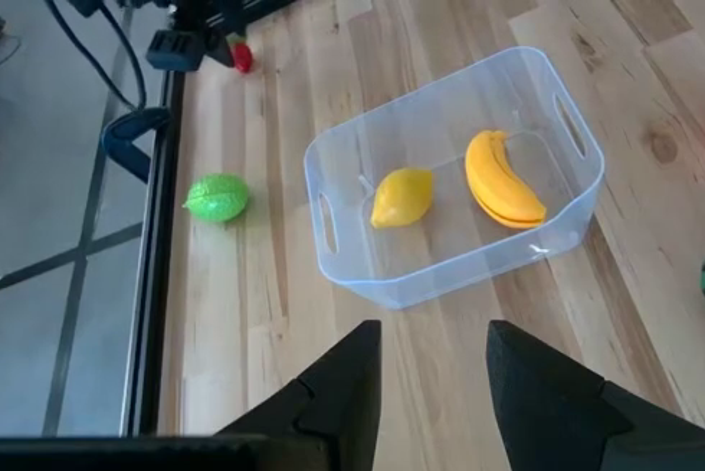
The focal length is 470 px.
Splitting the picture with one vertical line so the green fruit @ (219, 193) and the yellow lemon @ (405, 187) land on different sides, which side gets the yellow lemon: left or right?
right

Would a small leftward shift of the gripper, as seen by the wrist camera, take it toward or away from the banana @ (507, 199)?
away from

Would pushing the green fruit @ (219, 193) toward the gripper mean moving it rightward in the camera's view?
yes

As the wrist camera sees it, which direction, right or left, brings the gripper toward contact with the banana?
right

